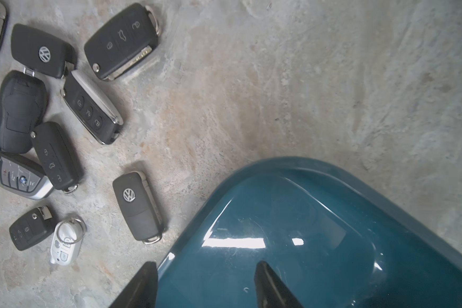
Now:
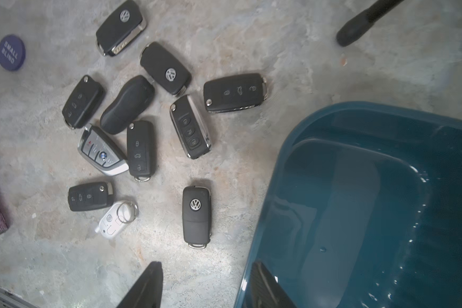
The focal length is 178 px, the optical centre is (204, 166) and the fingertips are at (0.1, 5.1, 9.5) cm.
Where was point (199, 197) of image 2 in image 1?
[130, 184]
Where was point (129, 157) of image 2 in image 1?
[46, 170]
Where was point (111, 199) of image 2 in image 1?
[51, 223]
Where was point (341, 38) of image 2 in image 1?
out of view
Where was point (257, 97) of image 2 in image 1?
[146, 34]
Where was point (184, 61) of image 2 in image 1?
[61, 33]
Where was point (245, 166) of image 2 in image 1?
[171, 127]
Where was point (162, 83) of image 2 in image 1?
[41, 70]
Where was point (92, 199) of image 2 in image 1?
[31, 231]
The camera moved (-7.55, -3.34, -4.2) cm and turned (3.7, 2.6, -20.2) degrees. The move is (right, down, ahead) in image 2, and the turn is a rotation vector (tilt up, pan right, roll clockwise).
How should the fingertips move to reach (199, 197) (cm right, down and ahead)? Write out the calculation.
In image 1: (130, 184)
Lens distortion: small
Corrected for the turn = (130, 184) rotated by (-3.7, -2.6, 20.2) degrees = (116, 167)
Shift in x = 116 − 199 = -83 px
Pixels from centre = 116 − 204 = -88 px
Depth = (focal length × move right − pixels from centre × move ahead) ÷ shift = (178 × (-7.55) − (-88) × (-4.2)) ÷ (-83) = (-1343.9 − 369.6) ÷ (-83) = -1713.5 ÷ (-83) = 20.6 cm
Right of the camera ≈ -0.6 cm
Down from the camera ≈ 3.3 cm
Offset = (right, down, depth) − fingertips = (-0.6, 3.3, 20.6) − (0.1, 5.1, 9.5) = (-0.7, -1.8, 11.1) cm
Is that point where the fingertips would close? no
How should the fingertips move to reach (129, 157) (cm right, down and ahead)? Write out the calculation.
In image 1: (46, 170)
Lens distortion: small
Corrected for the turn = (46, 170) rotated by (-3.7, -2.6, 20.2) degrees = (39, 123)
Shift in x = 39 − 129 = -90 px
Pixels from centre = 39 − 204 = -165 px
Depth = (focal length × move right − pixels from centre × move ahead) ÷ shift = (178 × (-7.55) − (-165) × (-4.2)) ÷ (-90) = (-1343.9 − 693) ÷ (-90) = -2036.9 ÷ (-90) = 22.6 cm
Right of the camera = (x − centre x) × depth ÷ focal length = (129 − 204) × 22.6 ÷ 178 = -9.5 cm
Down from the camera = (y − centre y) × depth ÷ focal length = (157 − 166) × 22.6 ÷ 178 = -1.1 cm
Offset = (right, down, depth) − fingertips = (-9.5, -1.1, 22.6) − (0.1, 5.1, 9.5) = (-9.6, -6.2, 13.1) cm
Is that point where the fingertips would close? no
